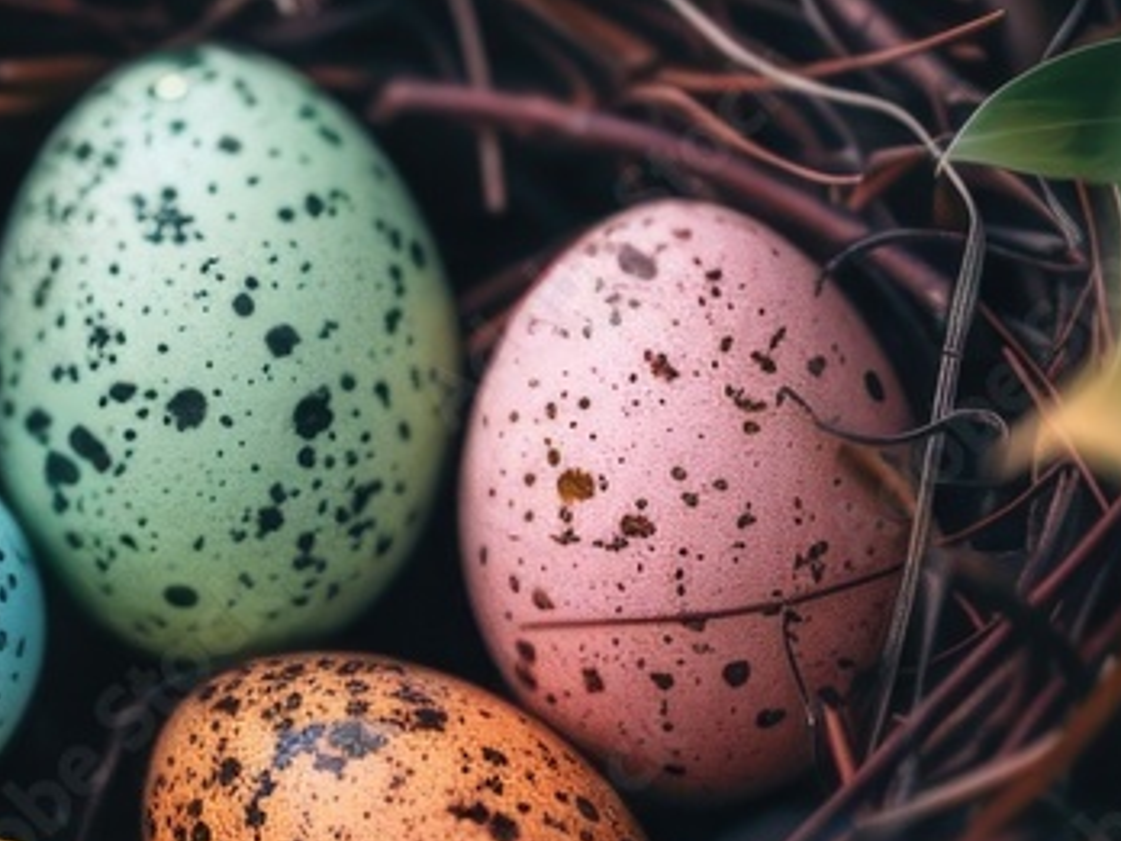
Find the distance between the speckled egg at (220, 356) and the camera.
8.9 in from the camera.
